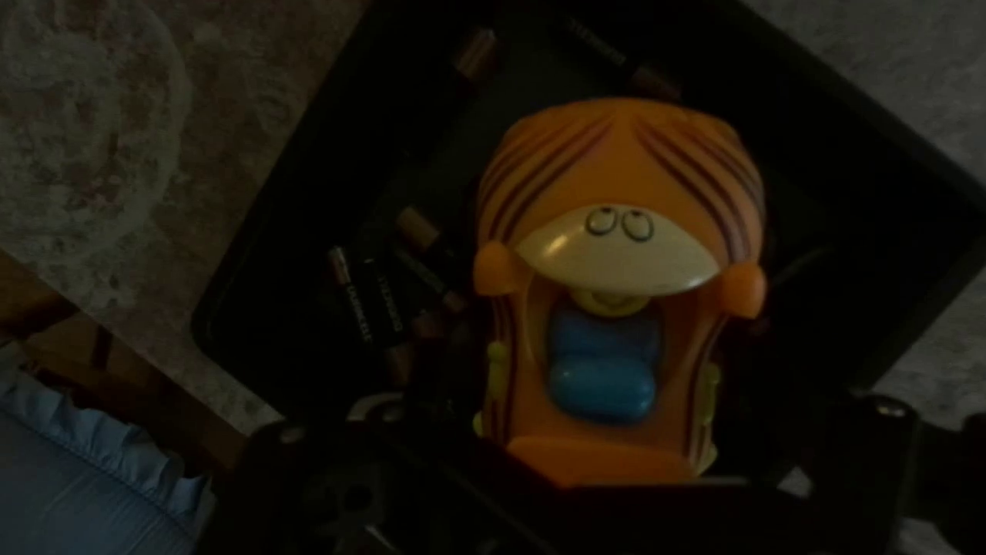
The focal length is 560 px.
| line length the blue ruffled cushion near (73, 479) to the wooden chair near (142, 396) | 6.8 cm |
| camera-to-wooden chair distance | 43.2 cm |
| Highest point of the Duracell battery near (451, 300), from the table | 1.7 cm |
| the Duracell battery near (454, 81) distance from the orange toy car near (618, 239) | 9.3 cm |
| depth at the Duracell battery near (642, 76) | 18.9 cm |
